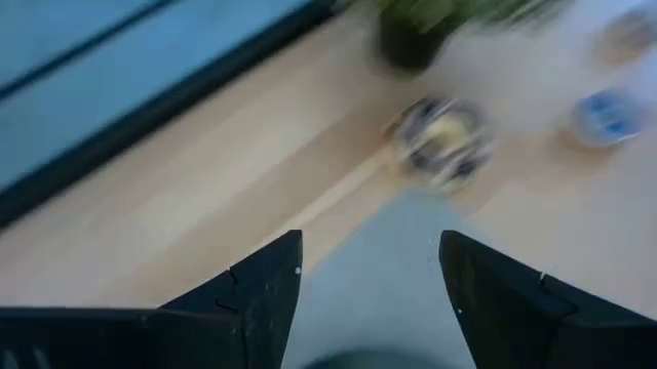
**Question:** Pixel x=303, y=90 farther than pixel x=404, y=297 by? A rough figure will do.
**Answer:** Pixel x=303, y=90 is 69 millimeters farther back.

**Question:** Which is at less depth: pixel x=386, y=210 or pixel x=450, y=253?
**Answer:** Pixel x=450, y=253 is the nearer one.

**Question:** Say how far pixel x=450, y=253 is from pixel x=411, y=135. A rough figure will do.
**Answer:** About 207 millimeters.

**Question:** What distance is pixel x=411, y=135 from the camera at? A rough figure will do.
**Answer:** Looks like 289 millimeters.

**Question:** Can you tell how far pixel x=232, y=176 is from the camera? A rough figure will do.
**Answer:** Somewhere near 288 millimeters.

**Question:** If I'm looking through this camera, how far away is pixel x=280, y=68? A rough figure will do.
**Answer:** It's about 331 millimeters away.

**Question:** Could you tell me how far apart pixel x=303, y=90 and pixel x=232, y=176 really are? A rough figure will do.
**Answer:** About 108 millimeters apart.

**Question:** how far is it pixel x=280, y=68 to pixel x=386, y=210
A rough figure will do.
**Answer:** Somewhere around 177 millimeters.

